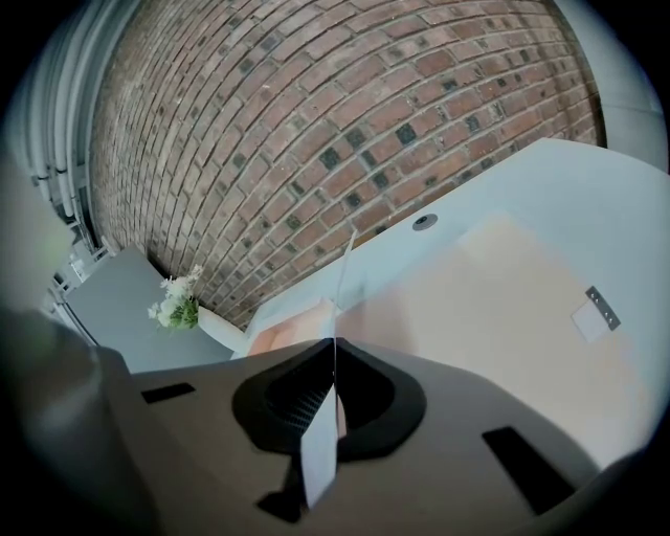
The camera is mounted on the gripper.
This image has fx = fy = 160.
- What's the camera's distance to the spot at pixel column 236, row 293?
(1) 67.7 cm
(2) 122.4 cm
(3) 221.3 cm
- (1) 67.7 cm
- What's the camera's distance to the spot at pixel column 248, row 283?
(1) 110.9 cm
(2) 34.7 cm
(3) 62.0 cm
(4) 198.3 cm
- (3) 62.0 cm
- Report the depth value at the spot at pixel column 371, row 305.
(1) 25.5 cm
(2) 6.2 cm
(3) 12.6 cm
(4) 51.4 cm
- (1) 25.5 cm
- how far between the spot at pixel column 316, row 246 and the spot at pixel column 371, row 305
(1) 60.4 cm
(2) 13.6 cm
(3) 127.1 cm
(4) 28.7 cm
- (4) 28.7 cm
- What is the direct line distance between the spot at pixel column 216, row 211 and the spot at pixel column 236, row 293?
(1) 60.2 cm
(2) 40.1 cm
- (2) 40.1 cm
